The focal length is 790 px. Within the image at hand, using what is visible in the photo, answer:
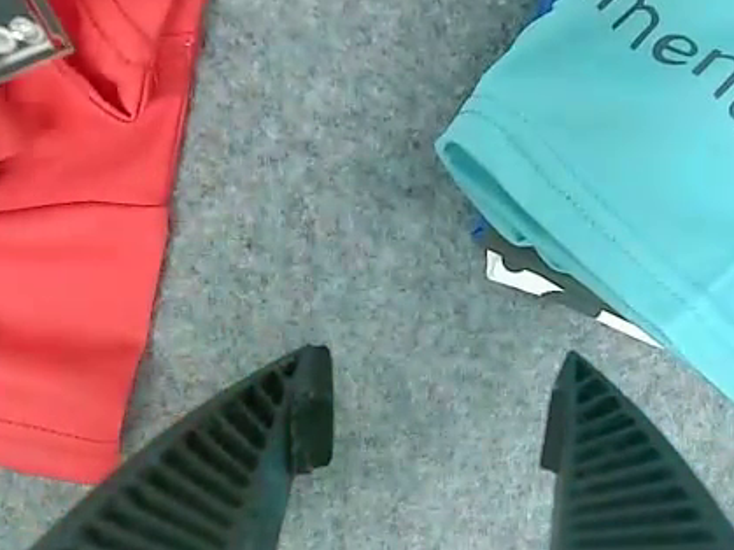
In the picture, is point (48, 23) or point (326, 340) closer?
point (48, 23)

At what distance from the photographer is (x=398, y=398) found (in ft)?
0.923

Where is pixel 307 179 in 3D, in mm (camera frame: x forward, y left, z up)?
(264, 20, 32)

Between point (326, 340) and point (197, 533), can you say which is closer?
point (197, 533)

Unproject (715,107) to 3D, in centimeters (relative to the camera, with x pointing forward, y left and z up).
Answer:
(22.0, -9.8, 4.7)

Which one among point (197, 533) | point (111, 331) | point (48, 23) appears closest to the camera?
point (197, 533)

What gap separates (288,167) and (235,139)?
19mm

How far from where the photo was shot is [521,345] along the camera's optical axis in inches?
11.21

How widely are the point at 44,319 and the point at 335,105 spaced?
11.7cm

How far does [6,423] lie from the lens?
26.1 centimetres

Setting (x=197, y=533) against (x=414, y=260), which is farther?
(x=414, y=260)

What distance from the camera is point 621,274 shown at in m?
0.219

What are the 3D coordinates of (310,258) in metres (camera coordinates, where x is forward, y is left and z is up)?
(0.269, 0.019, 0.006)

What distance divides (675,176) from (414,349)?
0.349 feet

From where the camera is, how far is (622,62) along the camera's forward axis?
0.218 metres

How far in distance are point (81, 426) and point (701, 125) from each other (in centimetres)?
21.4

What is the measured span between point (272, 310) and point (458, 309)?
0.213 ft

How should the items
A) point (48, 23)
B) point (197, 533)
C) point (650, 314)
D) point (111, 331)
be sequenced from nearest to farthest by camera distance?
point (197, 533)
point (48, 23)
point (650, 314)
point (111, 331)

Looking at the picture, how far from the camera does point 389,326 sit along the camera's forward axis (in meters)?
0.277

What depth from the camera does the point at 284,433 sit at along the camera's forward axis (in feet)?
0.387

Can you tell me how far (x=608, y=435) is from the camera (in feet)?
0.355

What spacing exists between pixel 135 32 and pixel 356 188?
0.277 feet

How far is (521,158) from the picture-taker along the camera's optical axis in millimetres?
213
